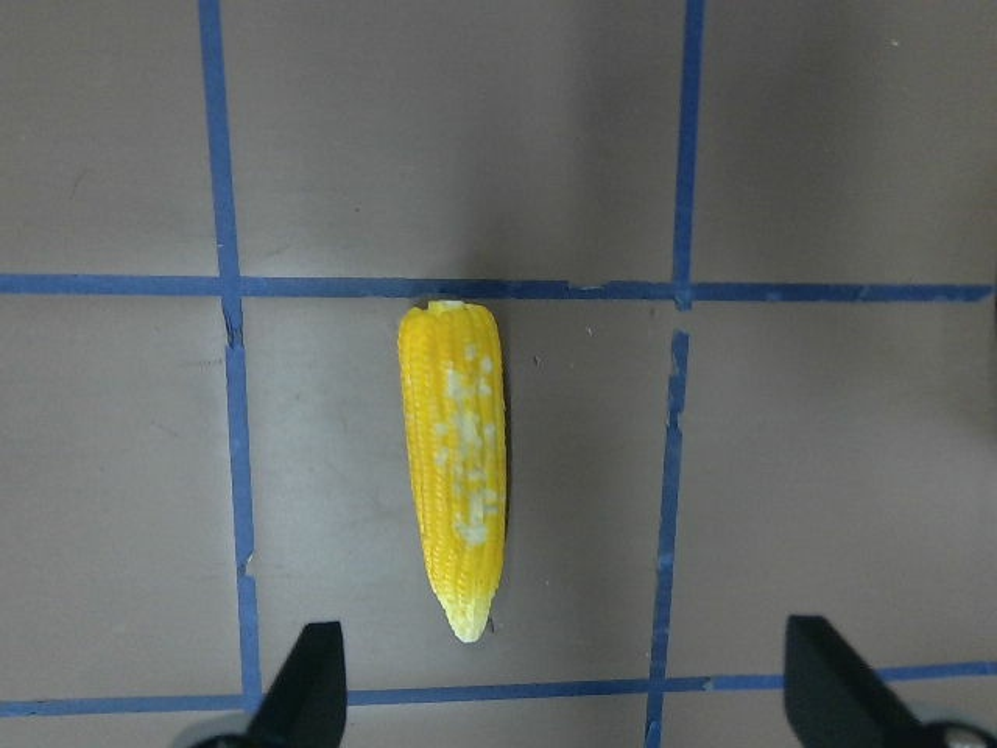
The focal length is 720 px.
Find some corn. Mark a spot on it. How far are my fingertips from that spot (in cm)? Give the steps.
Where the fingertips would meet: at (558, 635), depth ≈ 16.0 cm
Corn: at (447, 342), depth ≈ 34.0 cm
Forward = object depth - fingertip depth = 34.0 - 16.0 = 18.0 cm
Right of the fingertips ≈ -3.8 cm
Down from the fingertips ≈ -7.4 cm
Total distance = √(forward² + right² + down²) = √(18.0² + (-3.8)² + (-7.4)²) = 19.8 cm
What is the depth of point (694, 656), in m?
0.439
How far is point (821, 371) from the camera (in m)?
0.409
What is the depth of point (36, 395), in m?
0.370
